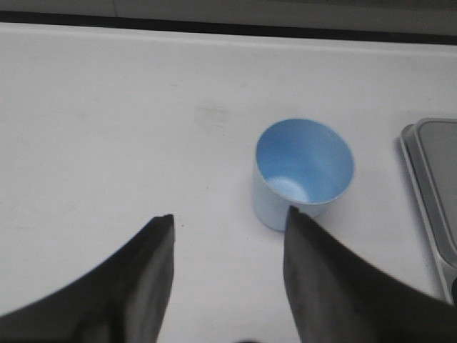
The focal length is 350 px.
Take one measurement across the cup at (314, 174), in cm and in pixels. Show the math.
Real size ≈ 7.6 cm
Endpoints: (253, 174), (353, 174)
Size in the image = 353 - 253 = 100 px
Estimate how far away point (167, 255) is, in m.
0.110
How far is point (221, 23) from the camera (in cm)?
45.2
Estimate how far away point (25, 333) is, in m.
0.059
